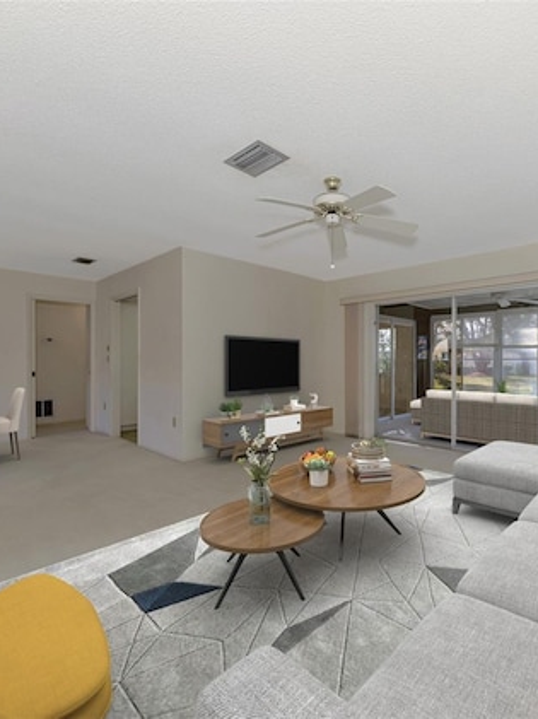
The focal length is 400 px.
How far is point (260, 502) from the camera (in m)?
2.10
